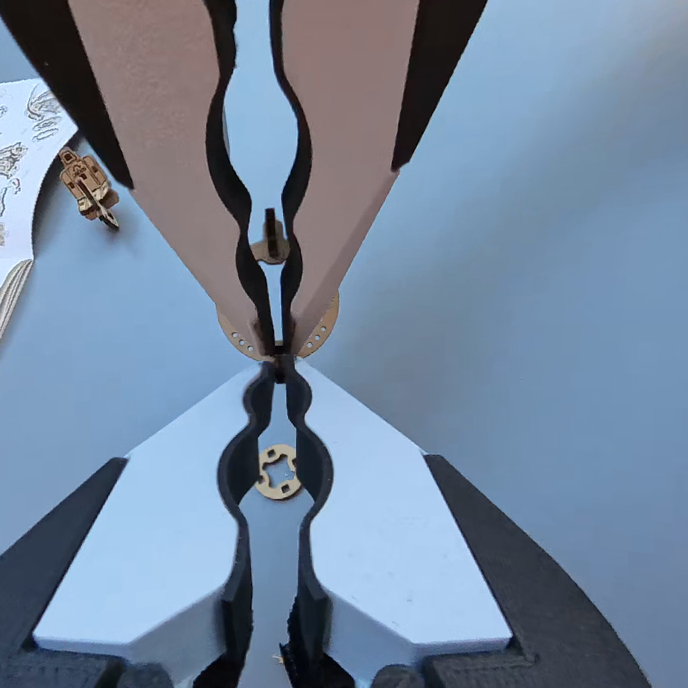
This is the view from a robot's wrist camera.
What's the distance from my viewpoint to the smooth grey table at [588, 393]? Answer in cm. Depth: 18.3 centimetres.
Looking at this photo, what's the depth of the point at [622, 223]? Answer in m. Somewhere near 0.211 metres.
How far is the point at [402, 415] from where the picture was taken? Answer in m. 0.191 metres, roughly.
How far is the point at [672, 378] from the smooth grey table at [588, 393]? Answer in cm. My estimate is 2.6 centimetres.
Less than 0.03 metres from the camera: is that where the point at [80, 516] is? No.
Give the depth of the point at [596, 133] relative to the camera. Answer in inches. About 9.2 inches.
